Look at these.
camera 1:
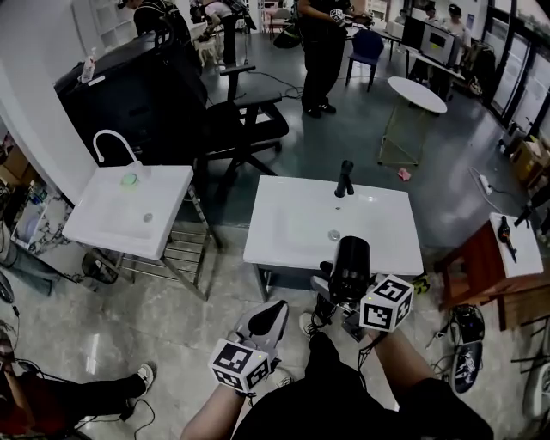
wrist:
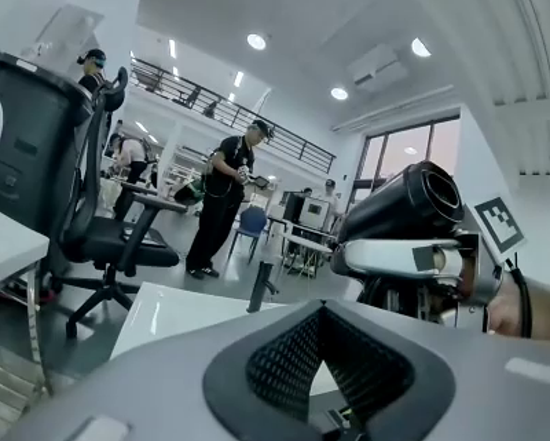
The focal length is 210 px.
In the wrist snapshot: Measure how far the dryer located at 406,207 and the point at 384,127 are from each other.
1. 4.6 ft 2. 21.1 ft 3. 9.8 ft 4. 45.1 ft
2

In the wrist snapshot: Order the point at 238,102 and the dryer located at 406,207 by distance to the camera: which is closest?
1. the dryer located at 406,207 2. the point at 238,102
1

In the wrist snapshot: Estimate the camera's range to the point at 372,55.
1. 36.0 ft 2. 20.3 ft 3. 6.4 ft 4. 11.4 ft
4

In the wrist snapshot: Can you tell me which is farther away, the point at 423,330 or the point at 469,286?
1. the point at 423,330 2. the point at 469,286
2

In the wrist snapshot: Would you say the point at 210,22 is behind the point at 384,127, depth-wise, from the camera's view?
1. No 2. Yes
1

